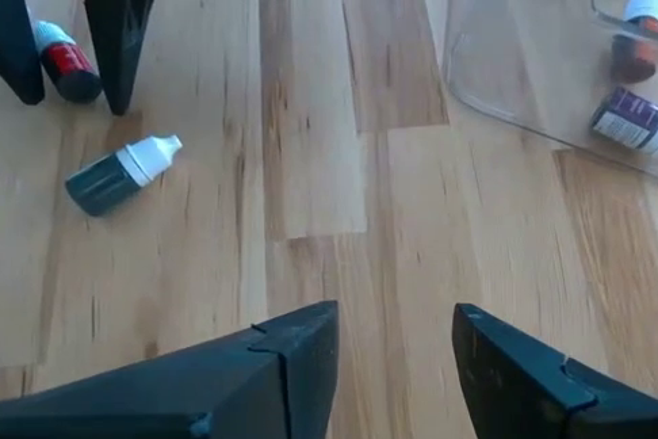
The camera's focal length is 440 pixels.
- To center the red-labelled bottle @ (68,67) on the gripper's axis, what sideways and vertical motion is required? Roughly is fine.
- In the plane perpendicular to the gripper's axis, the tool must move to align with the red-labelled bottle @ (68,67) by 143 millimeters left and 62 millimeters up.
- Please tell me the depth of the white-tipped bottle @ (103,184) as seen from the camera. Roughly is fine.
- The camera is separated from the white-tipped bottle @ (103,184) by 180 millimeters.
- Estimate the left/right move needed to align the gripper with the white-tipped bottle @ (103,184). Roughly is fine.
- Measured sideways from the fingers, the position of the white-tipped bottle @ (103,184) is 117 millimeters left.
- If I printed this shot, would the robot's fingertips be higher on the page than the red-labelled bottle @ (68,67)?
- No.
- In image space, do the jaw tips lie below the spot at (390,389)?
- No.
